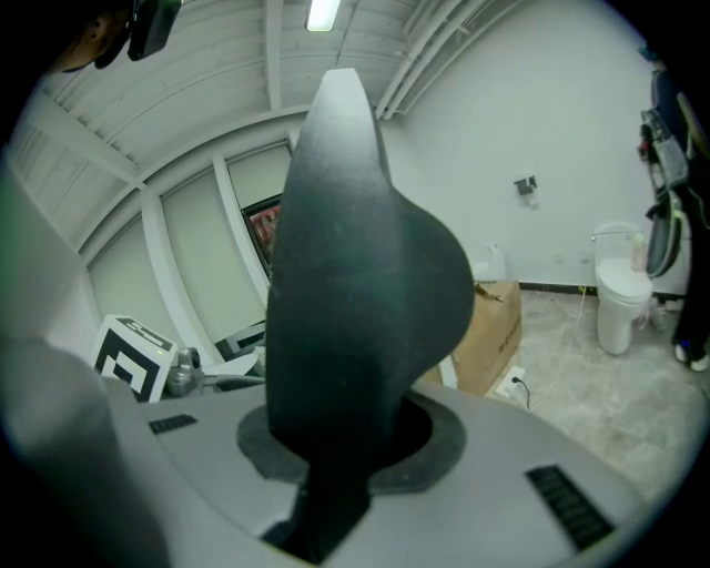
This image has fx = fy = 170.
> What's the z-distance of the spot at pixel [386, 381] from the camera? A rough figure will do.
6 cm.
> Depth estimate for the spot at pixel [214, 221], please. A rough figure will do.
135 cm.
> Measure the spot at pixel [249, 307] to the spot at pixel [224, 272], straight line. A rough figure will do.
44 cm.
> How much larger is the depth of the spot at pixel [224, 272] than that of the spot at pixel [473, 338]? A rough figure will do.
81 cm.
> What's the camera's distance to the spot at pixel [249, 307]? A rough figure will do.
152 cm.
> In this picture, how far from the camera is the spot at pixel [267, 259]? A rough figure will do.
162 cm.
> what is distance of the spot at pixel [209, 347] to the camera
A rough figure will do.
133 cm.
